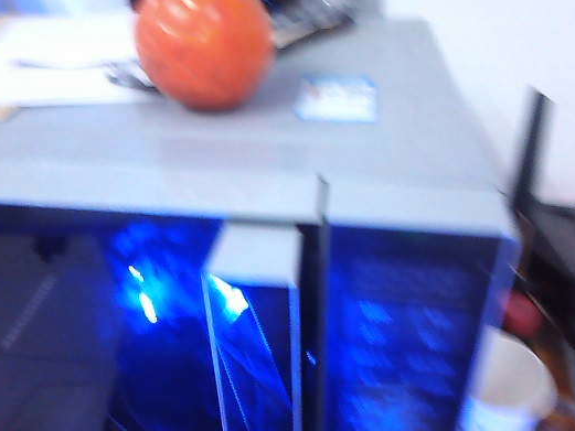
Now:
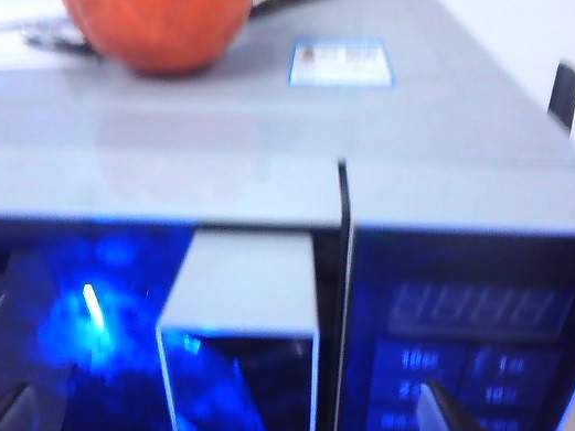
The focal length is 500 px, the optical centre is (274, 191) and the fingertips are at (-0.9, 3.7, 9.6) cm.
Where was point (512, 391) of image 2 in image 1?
[441, 340]
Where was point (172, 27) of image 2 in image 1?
[215, 83]
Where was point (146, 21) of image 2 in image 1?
[197, 79]
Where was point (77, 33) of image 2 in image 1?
[149, 79]
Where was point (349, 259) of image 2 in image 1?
[326, 245]
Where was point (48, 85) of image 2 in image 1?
[125, 116]
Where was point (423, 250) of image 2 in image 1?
[374, 241]
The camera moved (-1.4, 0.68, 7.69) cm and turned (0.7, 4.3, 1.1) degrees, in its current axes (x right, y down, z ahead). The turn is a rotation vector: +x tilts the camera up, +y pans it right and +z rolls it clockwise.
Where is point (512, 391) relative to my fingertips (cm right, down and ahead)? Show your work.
In image 1: (441, 340)
Lens distortion: small
Without the rotation = (441, 340) rotated by (-0.7, -4.3, -1.1) degrees = (404, 340)
Disparity in x = 404 - 512 = -108 px
Pixels from centre = 404 - 274 = 130 px
Depth = (focal length * move right - pixels from centre * move ahead) / disparity = (500 * (-1.4) - 130 * 7.69) / (-108) = (-700 - 999.7) / (-108) = -1699.7 / (-108) = 15.7 cm
Right of the camera = (x - centre x) * depth / focal length = (512 - 274) * 15.7 / 500 = 7.5 cm
Down from the camera = (y - centre y) * depth / focal length = (391 - 191) * 15.7 / 500 = 6.3 cm
Offset = (right, down, depth) - fingertips = (7.5, 6.3, 15.7) - (-0.9, 3.7, 9.6) = (8.4, 2.6, 6.1) cm
If I closed now, would that point be between the fingertips? no
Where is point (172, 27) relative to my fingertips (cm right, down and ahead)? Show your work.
In image 1: (215, 83)
Lens distortion: small
Without the rotation = (215, 83) rotated by (-0.7, -4.3, -1.1) degrees = (175, 90)
Disparity in y = 90 - 27 = 63 px
Pixels from centre = 90 - 191 = -101 px
Depth = (focal length * move down - pixels from centre * move ahead) / disparity = (500 * 0.68 - (-101) * 7.69) / 63 = (340 - (-776.69)) / 63 = 1116.69 / 63 = 17.7 cm
Right of the camera = (x - centre x) * depth / focal length = (172 - 274) * 17.7 / 500 = -3.6 cm
Down from the camera = (y - centre y) * depth / focal length = (27 - 191) * 17.7 / 500 = -5.8 cm
Offset = (right, down, depth) - fingertips = (-3.6, -5.8, 17.7) - (-0.9, 3.7, 9.6) = (-2.7, -9.5, 8.1) cm
If I closed now, would that point be between the fingertips? no
